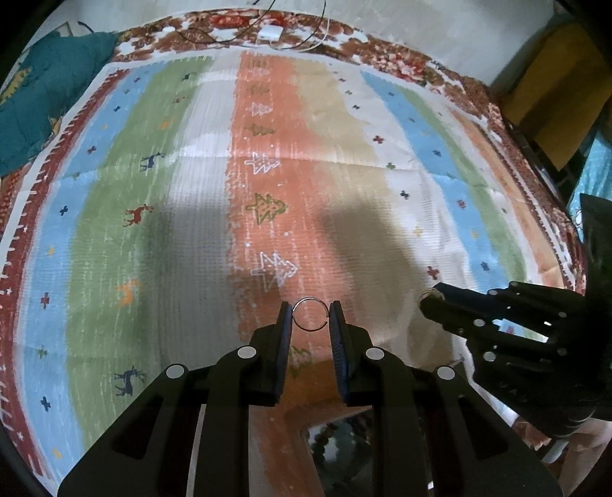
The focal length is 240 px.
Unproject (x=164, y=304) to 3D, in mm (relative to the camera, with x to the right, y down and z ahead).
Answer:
(-125, 45, 171)

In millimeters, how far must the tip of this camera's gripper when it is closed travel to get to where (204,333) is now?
101

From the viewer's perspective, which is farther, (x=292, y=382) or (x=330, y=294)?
(x=330, y=294)

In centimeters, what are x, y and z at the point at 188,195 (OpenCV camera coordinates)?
(-13.0, -6.1, 22.2)

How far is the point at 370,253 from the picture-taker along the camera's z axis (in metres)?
0.250

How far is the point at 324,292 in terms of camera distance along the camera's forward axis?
8.58 inches

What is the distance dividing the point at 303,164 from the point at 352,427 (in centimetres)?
29.5

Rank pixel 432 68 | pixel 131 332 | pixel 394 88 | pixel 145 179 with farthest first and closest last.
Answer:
pixel 432 68 → pixel 394 88 → pixel 145 179 → pixel 131 332

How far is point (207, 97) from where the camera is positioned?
303 millimetres

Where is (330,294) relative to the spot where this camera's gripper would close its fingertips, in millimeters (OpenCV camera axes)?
(20, 4, 88)

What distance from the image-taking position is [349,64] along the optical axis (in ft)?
1.652

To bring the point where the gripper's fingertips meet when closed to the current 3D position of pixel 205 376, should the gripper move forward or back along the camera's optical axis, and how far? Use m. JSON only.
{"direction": "back", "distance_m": 0.066}

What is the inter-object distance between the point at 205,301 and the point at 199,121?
10.10 inches

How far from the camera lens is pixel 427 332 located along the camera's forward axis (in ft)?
0.733

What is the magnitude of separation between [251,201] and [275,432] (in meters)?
0.223

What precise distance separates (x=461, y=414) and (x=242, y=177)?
27.3cm

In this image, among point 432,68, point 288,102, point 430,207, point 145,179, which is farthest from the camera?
point 432,68

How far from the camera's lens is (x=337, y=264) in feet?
0.769

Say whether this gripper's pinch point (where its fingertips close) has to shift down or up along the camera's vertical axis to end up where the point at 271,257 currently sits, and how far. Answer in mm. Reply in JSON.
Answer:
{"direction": "up", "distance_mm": 30}

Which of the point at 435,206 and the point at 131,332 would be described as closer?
the point at 131,332

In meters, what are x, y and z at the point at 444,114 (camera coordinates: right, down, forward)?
(0.414, -0.428, 0.546)

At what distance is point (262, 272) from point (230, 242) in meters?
0.043

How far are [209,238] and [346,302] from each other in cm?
14.5

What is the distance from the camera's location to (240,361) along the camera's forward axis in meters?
0.067

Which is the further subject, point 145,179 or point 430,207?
point 430,207

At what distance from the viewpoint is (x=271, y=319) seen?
194mm

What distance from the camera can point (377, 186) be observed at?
11.78 inches
